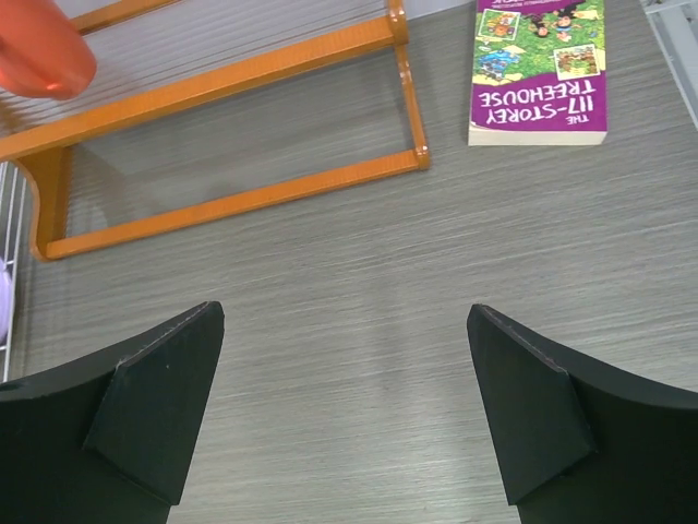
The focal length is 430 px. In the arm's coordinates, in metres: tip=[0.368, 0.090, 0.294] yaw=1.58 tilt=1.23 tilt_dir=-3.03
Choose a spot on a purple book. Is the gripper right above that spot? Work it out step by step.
Purple book: pixel (537, 71)
Where the gripper would land: (423, 376)
Error right in the image ≈ 0.133 m
Error up in the image ≈ 0.296 m
Image right, in the arm's axes = (cos(yaw), sin(yaw)) = (cos(1.58), sin(1.58)) = (-0.009, 1.000)
Image up, in the arm's axes = (-sin(yaw), cos(yaw)) = (-1.000, -0.009)
Move = error right * image right + error up * image up = 0.133 * (-0.009, 1.000) + 0.296 * (-1.000, -0.009) = (-0.297, 0.130) m
Target = tip + move = (0.368, 0.090) + (-0.297, 0.130) = (0.071, 0.220) m
Distance to move = sqrt((-0.297)^2 + 0.130^2) = 0.324 m
Lined up (within 0.02 m)? 0.324 >= 0.02, so no
